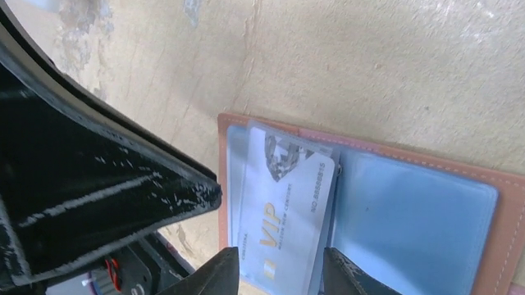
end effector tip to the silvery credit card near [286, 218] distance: 3.8 centimeters
